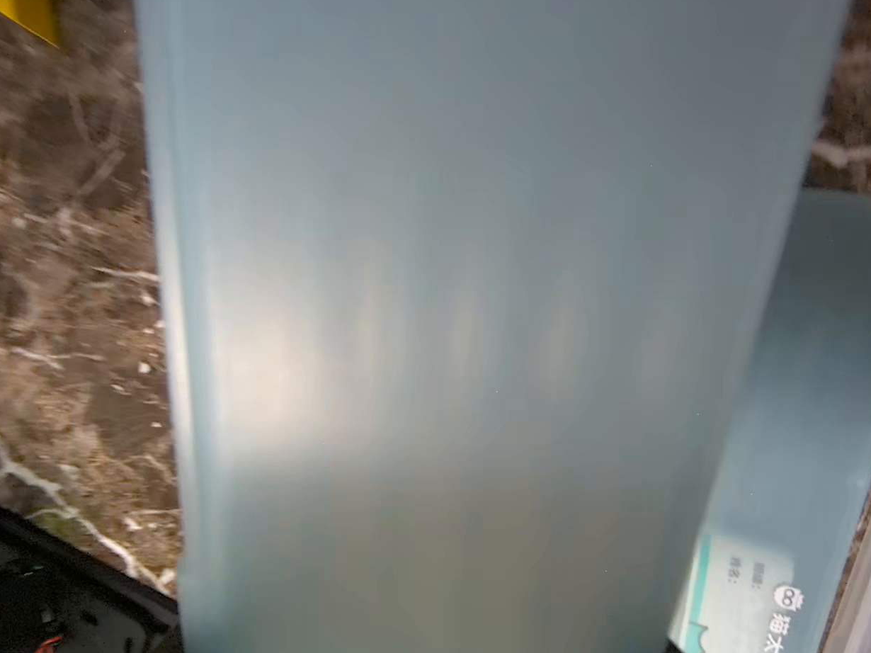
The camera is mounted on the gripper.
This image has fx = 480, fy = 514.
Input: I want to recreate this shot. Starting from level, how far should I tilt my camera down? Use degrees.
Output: 78°.
